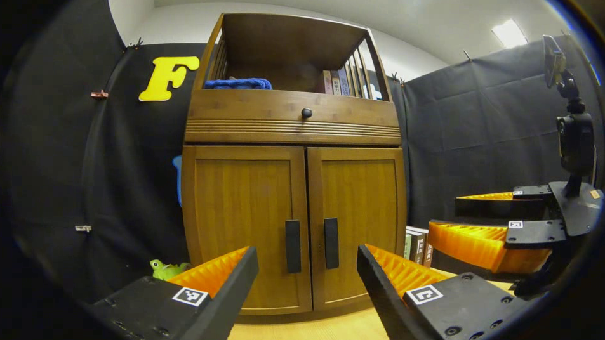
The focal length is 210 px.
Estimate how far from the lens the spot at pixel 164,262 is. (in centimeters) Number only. 68.8
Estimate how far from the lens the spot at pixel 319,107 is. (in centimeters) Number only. 48.8
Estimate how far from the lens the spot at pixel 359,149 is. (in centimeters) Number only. 50.0
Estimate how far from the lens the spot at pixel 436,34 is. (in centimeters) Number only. 152.0
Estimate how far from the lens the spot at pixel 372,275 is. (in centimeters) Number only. 10.7
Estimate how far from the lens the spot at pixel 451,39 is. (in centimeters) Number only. 151.7
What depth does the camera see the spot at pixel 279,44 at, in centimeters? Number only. 72.2
